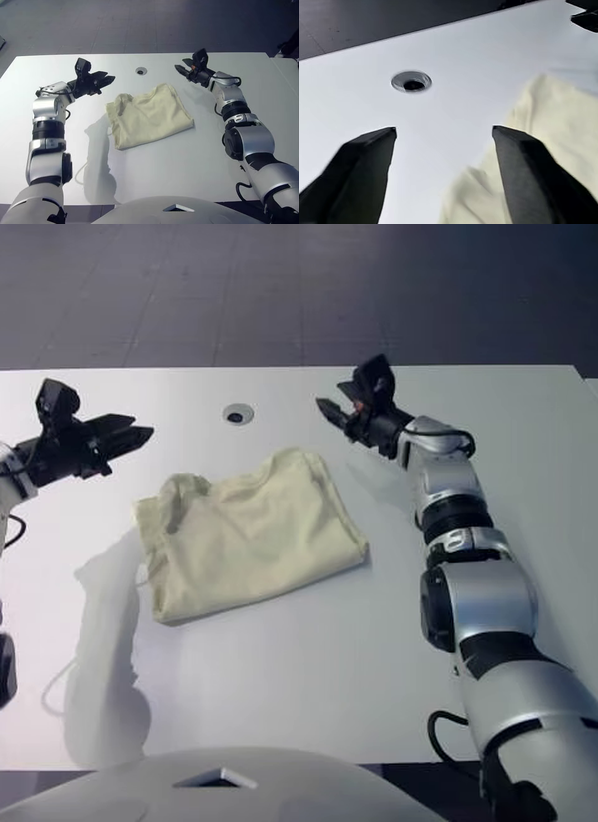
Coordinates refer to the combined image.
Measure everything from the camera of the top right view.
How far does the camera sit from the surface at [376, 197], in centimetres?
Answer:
8 centimetres.
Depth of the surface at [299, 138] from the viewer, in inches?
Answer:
9 inches.
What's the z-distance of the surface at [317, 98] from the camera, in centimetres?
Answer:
30 centimetres.
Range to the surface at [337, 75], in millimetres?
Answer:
342 millimetres.
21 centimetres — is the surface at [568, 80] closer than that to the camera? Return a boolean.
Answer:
False
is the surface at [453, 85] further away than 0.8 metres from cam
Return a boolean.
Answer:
False
